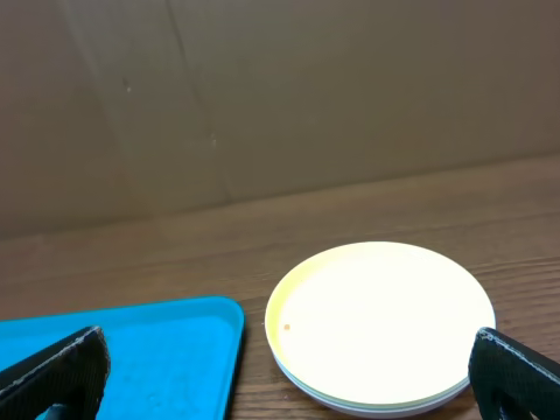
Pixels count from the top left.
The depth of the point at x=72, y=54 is 22 inches.
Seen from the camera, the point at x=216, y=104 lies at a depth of 23 inches.
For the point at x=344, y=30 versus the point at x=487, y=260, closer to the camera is the point at x=487, y=260.
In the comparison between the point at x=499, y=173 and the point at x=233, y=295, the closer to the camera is the point at x=233, y=295.
